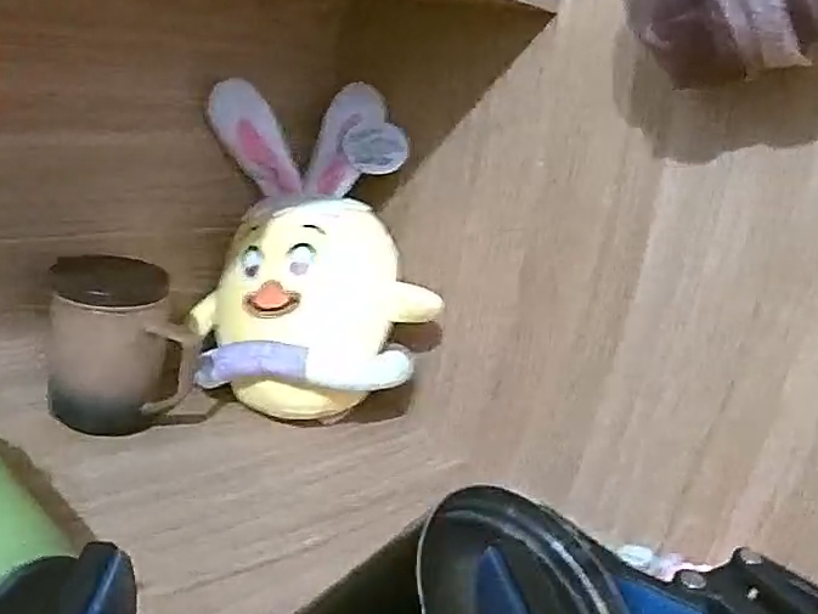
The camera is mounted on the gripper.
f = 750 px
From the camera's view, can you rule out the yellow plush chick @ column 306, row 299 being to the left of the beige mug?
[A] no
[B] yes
B

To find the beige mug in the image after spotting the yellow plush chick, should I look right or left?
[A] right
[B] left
B

